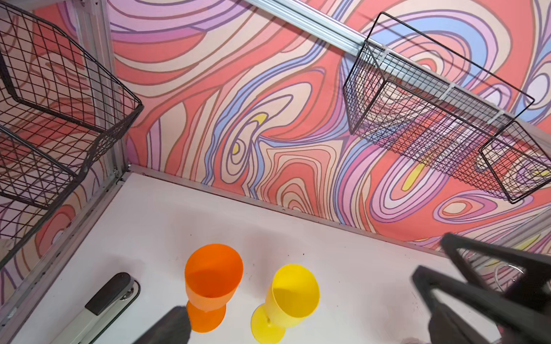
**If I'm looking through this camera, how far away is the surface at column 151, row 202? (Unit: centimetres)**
Roughly 61.5 cm.

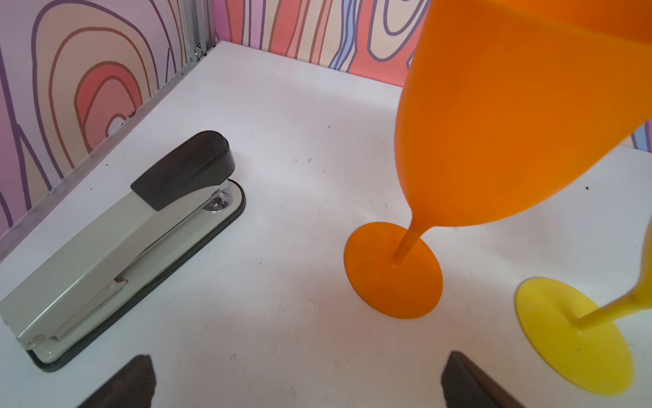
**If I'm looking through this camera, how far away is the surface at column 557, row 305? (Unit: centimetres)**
Roughly 23.6 cm.

